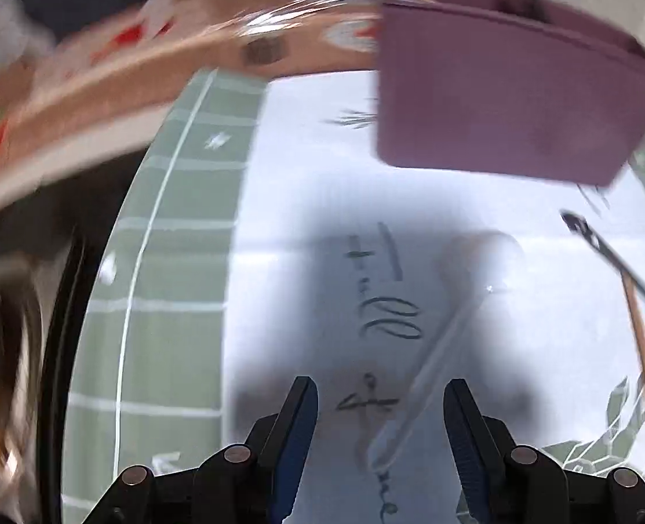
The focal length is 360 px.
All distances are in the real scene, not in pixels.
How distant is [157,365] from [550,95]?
23.3 centimetres

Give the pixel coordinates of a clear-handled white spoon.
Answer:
(432, 378)

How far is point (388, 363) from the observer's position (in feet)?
0.466

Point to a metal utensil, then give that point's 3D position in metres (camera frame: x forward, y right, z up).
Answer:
[637, 289], at (0.146, 0.181, -0.012)

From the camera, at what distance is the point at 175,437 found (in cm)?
12.6

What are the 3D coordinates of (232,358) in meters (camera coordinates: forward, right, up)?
(0.147, -0.040, -0.041)

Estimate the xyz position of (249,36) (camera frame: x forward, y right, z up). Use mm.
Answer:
(249, -67, 187)

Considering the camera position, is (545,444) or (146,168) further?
(146,168)

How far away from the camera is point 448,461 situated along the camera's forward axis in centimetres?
11.6

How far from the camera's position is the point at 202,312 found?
0.158 m

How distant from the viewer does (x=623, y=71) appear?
0.379ft

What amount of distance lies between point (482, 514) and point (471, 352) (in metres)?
0.089

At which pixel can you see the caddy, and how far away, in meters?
(510, 104), 0.156 meters

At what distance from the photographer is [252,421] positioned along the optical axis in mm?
133

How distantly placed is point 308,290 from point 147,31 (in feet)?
0.898

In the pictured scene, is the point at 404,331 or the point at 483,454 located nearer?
the point at 483,454

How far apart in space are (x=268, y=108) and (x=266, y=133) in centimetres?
3.5

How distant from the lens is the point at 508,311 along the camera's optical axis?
149 mm

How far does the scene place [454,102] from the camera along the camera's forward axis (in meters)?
0.163

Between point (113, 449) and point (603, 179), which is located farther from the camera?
point (603, 179)
